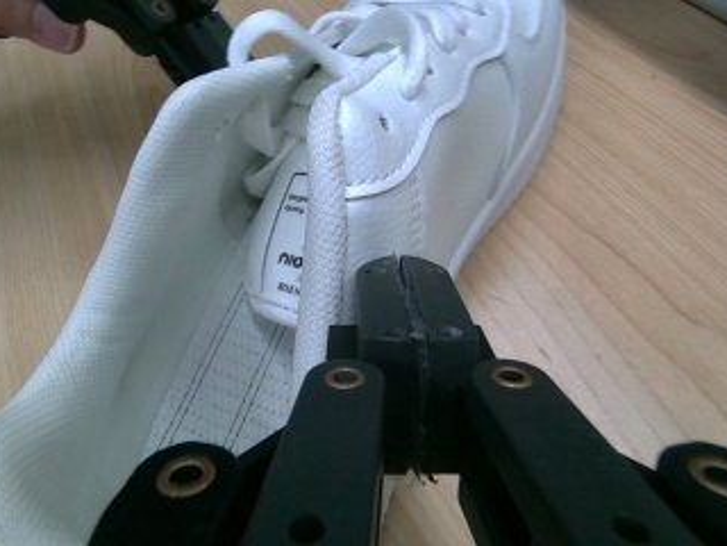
**Question:** If you measured straight from the surface at (662, 44) to the surface at (321, 353) with a ruler, what would you get? Report lengths in cm. Return JSON.
**Answer:** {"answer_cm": 22.2}

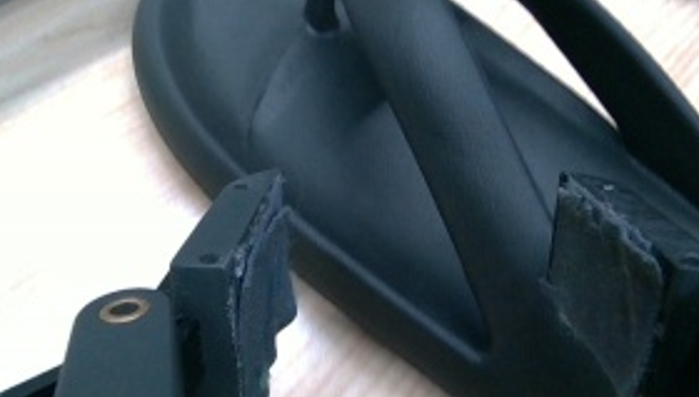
**Question:** If you measured straight from the surface at (652, 343) to the surface at (133, 151) with a ruler, what would you get? Report lengths in cm. Return JSON.
**Answer:** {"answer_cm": 15.4}

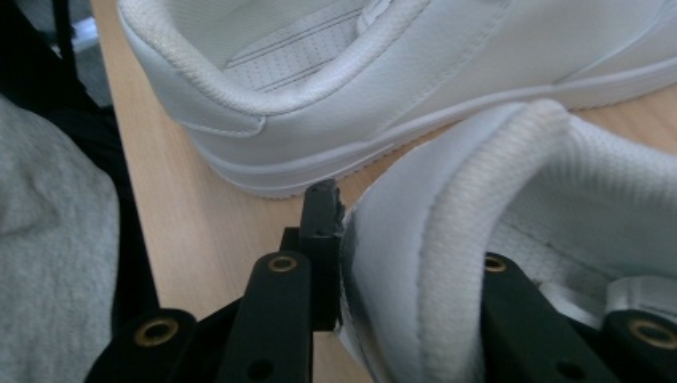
**Question:** If you measured straight from the surface at (443, 240) to the surface at (653, 27) with a ruler, what would you get? Report lengths in cm. Return JSON.
**Answer:** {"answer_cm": 12.5}

